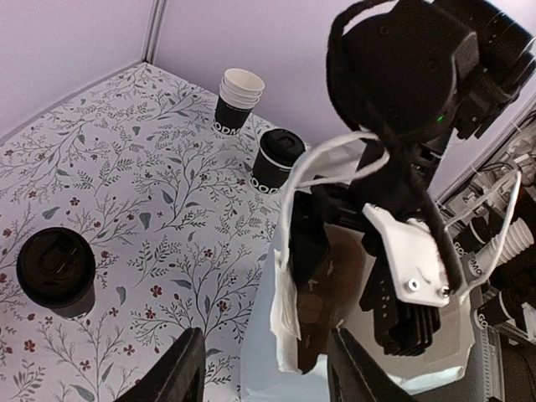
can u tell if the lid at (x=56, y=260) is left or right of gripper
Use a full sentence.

Relative to the gripper, the lid at (x=56, y=260) is on the left.

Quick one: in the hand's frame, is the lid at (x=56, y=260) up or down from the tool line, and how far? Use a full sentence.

The up/down offset of the lid at (x=56, y=260) from the tool axis, in gripper coordinates, is 6.6 cm down.

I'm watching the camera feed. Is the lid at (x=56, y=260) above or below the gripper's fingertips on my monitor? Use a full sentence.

The lid at (x=56, y=260) appears above the gripper's fingertips in the frame.

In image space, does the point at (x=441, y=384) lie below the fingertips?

Yes.

